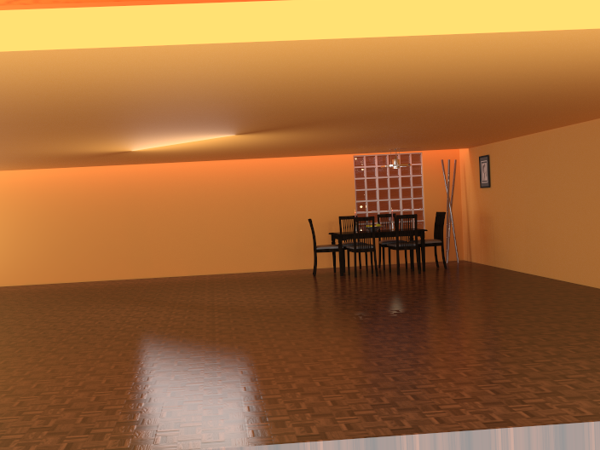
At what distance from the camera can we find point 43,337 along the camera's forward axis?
628cm

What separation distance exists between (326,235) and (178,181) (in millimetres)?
2425

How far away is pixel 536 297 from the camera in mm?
7398

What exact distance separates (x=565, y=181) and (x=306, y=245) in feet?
14.2

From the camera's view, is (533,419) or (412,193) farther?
(412,193)

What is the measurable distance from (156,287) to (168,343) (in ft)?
14.2

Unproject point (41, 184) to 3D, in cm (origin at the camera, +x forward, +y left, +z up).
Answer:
(1121, 390, 61)

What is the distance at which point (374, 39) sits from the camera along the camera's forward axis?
329 cm

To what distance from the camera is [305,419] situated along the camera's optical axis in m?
3.58

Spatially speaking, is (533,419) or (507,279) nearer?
(533,419)

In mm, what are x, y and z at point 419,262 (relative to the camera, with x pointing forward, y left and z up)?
(10616, -1661, -517)

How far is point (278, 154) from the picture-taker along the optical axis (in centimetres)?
1052

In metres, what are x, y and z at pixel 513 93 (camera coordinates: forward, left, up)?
(5.36, -1.48, 0.92)

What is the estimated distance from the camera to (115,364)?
5059 millimetres

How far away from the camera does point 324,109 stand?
18.6 ft

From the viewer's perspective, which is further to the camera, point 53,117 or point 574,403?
point 53,117

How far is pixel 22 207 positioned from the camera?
1118 centimetres

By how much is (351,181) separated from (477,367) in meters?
7.39

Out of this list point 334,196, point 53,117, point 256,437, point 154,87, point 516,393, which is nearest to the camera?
point 256,437

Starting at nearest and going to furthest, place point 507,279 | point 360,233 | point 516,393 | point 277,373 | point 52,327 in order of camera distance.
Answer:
1. point 516,393
2. point 277,373
3. point 52,327
4. point 507,279
5. point 360,233

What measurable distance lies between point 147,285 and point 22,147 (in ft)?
11.4

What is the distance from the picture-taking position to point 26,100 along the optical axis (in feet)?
14.4

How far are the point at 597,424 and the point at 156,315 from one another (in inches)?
188
